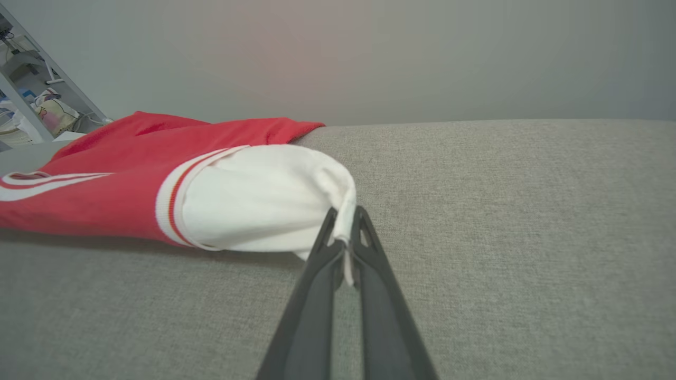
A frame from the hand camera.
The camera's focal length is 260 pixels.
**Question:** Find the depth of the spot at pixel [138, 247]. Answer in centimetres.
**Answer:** 19.3 centimeters

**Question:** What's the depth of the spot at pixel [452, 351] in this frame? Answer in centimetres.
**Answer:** 12.4 centimeters

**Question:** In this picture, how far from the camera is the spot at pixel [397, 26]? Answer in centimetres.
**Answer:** 35.5 centimeters

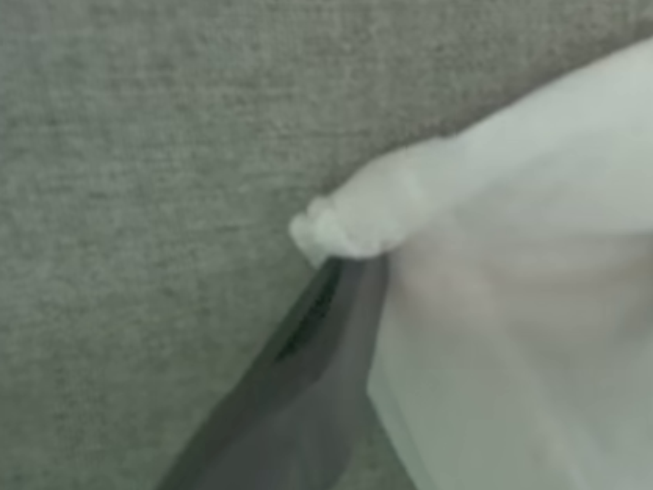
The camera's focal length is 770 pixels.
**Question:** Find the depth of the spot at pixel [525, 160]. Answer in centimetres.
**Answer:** 8.7 centimeters

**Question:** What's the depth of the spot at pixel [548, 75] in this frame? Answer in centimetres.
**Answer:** 8.4 centimeters

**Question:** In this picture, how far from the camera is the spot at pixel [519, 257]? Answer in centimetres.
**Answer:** 9.7 centimeters

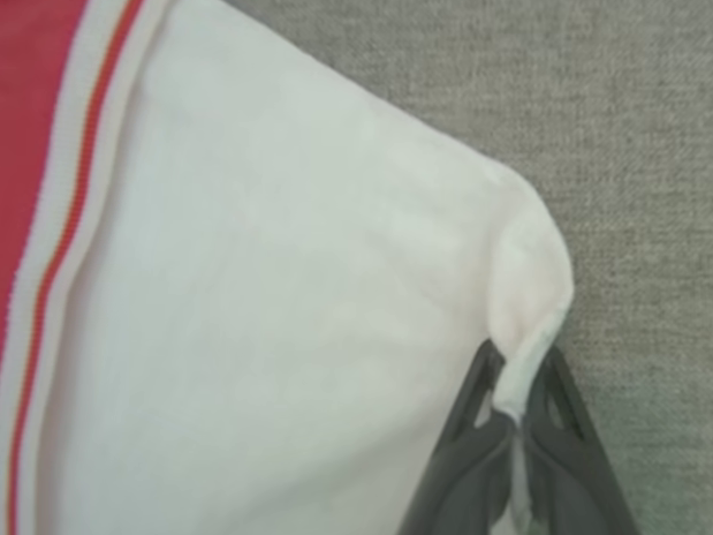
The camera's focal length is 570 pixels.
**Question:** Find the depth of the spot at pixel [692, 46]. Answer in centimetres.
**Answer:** 9.2 centimeters

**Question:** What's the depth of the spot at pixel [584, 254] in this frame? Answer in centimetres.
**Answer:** 9.3 centimeters

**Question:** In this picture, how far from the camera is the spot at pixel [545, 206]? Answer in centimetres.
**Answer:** 9.6 centimeters

